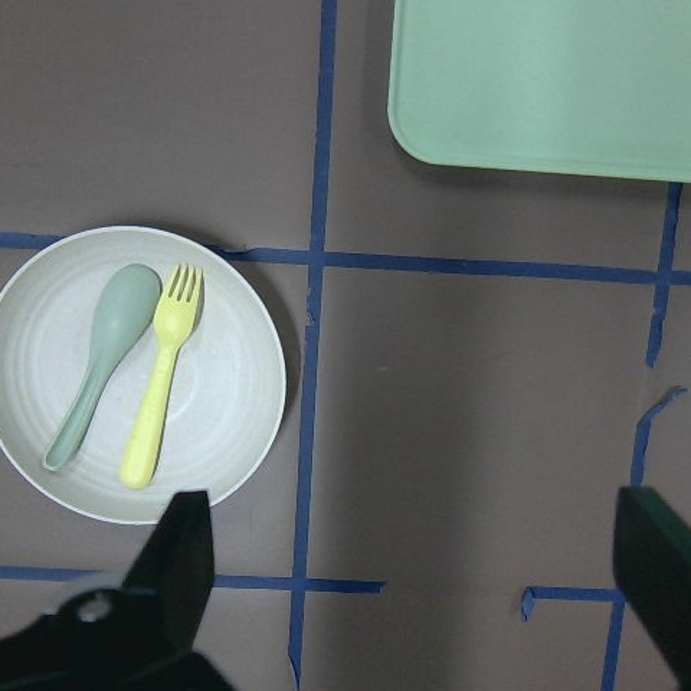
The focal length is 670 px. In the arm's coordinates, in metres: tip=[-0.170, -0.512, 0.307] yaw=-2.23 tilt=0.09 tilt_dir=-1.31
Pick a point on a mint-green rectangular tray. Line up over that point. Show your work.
Mint-green rectangular tray: at (649, 89)
Going straight down, the gripper lands at: (366, 339)
Offset right in the image ≈ 0.186 m
Offset up in the image ≈ 0.161 m
Image right, in the arm's axes = (cos(yaw), sin(yaw)) = (cos(-2.23), sin(-2.23)) = (-0.612, -0.790)
Image up, in the arm's axes = (-sin(yaw), cos(yaw)) = (0.790, -0.612)
Move = offset right × image right + offset up × image up = 0.186 × (-0.612, -0.790) + 0.161 × (0.790, -0.612) = (0.013, -0.245) m
New position = tip + move = (-0.170, -0.512) + (0.013, -0.245) = (-0.157, -0.757) m
Distance to move = √(0.013² + (-0.245)²) = 0.245 m
Lined up before the move (within 0.02 m)? 0.245 ≥ 0.02, so no
